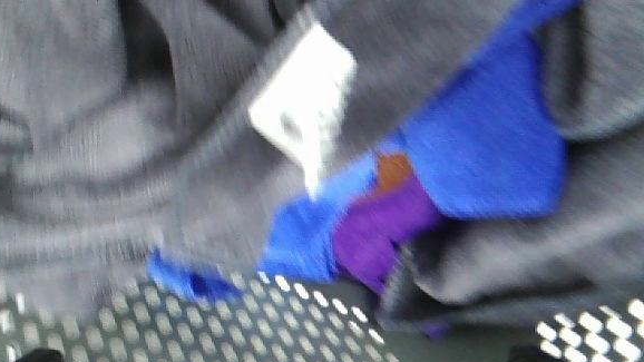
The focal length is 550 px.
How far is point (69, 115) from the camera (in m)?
0.167
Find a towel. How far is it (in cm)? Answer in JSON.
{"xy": [99, 146], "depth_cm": 17.1}
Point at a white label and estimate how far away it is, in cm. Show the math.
Position in the image: (304, 94)
Opposite edges: (280, 150), (352, 58)
Apparent size = sqrt((352 - 280)^2 + (150 - 58)^2) = 117 px
Actual size ≈ 2.6 cm
Distance = focal length * actual size / apparent size = 550 * 2.6 / 117 = 12.2 cm
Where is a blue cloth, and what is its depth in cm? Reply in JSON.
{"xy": [488, 134], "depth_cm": 17.3}
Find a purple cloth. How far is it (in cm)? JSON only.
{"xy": [382, 228], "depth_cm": 25.2}
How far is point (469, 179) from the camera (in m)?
0.182
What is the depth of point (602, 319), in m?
0.213
